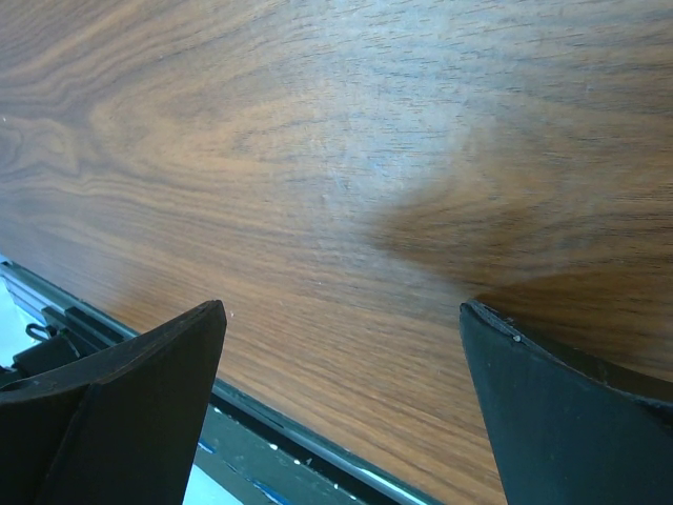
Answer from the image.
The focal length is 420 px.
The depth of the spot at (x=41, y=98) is 31 cm.
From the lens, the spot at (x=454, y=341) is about 16 cm away.
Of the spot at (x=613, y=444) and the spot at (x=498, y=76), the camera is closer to the spot at (x=613, y=444).
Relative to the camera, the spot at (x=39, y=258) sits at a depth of 50 cm.
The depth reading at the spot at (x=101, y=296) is 41 cm.
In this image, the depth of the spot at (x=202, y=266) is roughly 26 cm.
